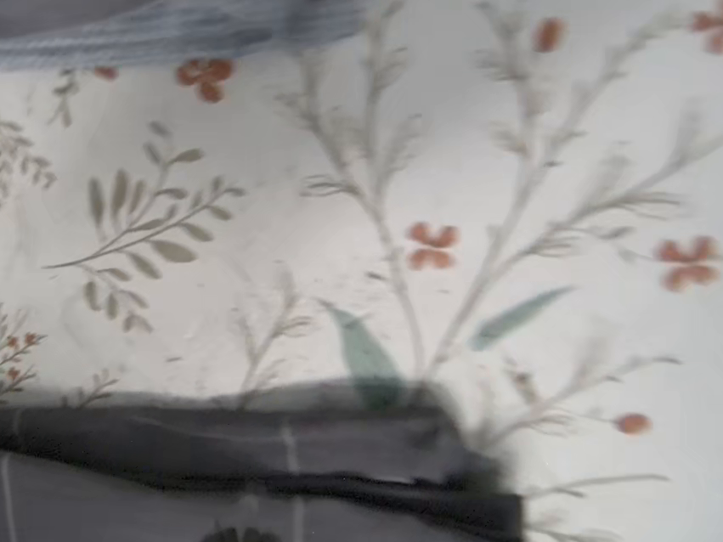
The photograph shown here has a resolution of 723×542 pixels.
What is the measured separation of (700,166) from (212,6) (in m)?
0.130

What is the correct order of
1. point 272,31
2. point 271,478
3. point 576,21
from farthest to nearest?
point 271,478, point 576,21, point 272,31

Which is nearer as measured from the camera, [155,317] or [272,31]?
[272,31]

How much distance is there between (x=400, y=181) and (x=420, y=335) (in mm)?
42

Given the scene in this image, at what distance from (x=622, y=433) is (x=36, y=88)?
19.6cm

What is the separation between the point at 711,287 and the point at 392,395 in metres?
0.087

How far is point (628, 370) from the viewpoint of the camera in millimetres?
174

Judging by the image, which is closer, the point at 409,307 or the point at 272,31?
the point at 272,31

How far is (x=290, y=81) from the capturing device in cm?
16.1

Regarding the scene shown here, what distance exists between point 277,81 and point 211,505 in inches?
4.89

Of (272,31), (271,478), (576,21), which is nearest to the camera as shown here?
(272,31)

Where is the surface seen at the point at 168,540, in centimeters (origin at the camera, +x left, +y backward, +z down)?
(6.4, -18.2, 8.2)

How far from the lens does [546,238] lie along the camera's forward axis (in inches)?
6.63

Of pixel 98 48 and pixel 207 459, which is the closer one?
pixel 98 48

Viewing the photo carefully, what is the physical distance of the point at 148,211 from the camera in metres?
0.167

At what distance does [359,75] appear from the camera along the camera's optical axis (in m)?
0.161

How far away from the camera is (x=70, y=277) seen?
0.171 m

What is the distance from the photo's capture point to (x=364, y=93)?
0.161 metres

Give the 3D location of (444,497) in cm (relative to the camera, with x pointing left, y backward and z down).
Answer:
(-2.2, -17.9, 6.1)

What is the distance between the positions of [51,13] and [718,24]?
16.9 cm

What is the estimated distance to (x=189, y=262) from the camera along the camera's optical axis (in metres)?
0.170

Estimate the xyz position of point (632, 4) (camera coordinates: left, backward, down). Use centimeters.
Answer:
(-6.7, -15.8, -6.4)

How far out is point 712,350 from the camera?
173 mm
